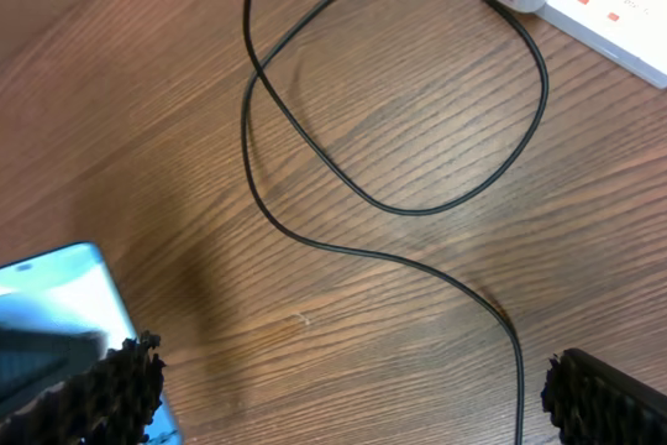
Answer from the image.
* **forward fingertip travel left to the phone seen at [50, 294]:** 12.3 centimetres
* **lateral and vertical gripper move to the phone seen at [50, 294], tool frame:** 18.7 centimetres left, 6.7 centimetres down
